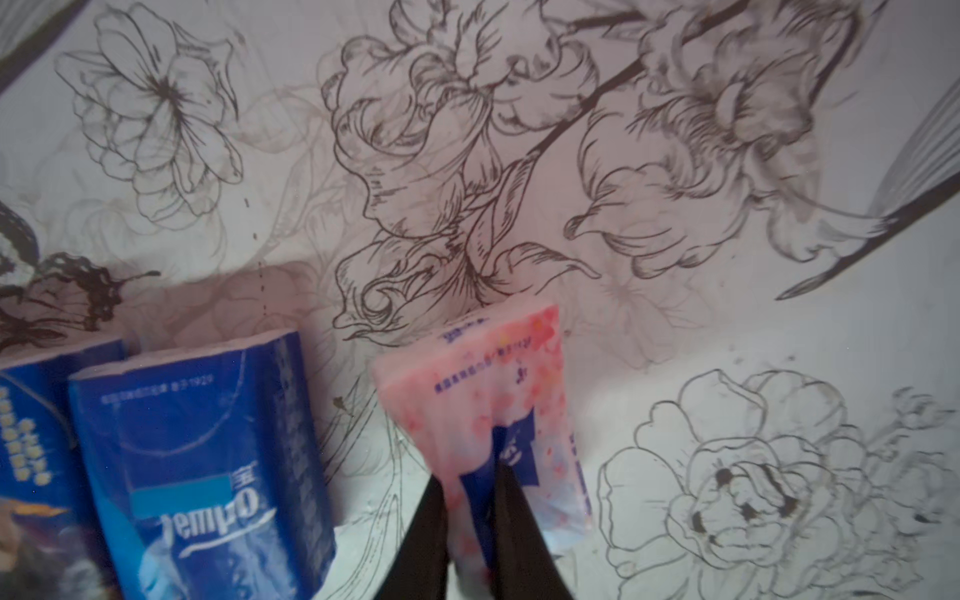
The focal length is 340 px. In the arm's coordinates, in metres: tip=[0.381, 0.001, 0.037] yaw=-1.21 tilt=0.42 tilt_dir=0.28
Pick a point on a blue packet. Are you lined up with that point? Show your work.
Blue packet: pixel (195, 423)
Spot straight below the gripper: (474, 486)
Error right in the image: about -0.075 m
Error up in the image: about 0.017 m
Image right, in the arm's axes = (cos(yaw), sin(yaw)) = (cos(-1.21), sin(-1.21)) = (0.353, -0.936)
Image up, in the arm's axes = (-sin(yaw), cos(yaw)) = (0.936, 0.353)
Move = error right * image right + error up * image up = -0.075 * (0.353, -0.936) + 0.017 * (0.936, 0.353) = (-0.011, 0.076) m
New position = tip + move = (0.381, 0.001) + (-0.011, 0.076) = (0.370, 0.077) m
Length of the move = sqrt((-0.011)^2 + 0.076^2) = 0.077 m
Lined up (within 0.02 m)? 0.077 >= 0.02, so no
